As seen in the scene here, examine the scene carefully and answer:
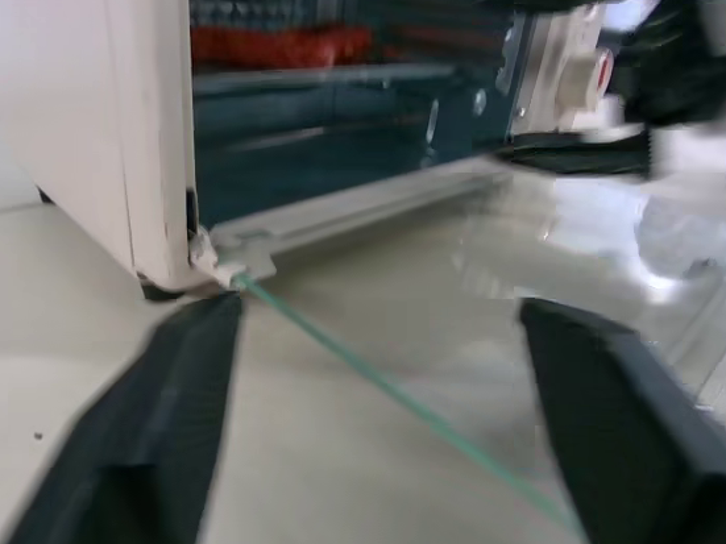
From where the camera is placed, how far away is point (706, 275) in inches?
11.18

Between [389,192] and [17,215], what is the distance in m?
0.210

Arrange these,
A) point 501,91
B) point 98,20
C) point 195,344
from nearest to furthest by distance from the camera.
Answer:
1. point 195,344
2. point 98,20
3. point 501,91

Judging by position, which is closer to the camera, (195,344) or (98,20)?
(195,344)

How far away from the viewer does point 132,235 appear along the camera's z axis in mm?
200

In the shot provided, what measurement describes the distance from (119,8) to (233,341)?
0.124 m

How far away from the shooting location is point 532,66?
34.0 centimetres

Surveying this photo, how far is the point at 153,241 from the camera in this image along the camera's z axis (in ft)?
0.624

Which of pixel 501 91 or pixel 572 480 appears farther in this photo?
pixel 501 91

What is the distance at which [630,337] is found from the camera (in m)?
0.079

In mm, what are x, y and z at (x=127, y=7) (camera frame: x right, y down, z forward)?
(-71, -80, 154)

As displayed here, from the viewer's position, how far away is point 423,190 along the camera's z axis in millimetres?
266

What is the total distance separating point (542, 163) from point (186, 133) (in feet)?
0.649

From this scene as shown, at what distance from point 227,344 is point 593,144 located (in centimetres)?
25.4

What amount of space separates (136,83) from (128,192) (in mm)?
45

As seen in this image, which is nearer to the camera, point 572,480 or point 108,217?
point 572,480

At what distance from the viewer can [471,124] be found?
0.344 meters

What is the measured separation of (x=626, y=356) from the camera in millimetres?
74

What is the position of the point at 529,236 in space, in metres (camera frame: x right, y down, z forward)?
(0.100, -0.022, 0.318)

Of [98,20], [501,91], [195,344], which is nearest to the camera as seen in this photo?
[195,344]

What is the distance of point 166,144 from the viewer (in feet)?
0.557

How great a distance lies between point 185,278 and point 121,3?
9.4 centimetres

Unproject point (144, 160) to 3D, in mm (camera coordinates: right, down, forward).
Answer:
(-75, -39, 176)
